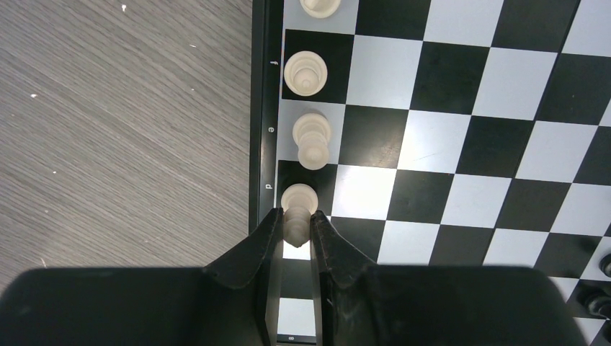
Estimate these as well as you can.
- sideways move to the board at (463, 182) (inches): 3.6 to the right
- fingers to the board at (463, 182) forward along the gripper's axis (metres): 0.023
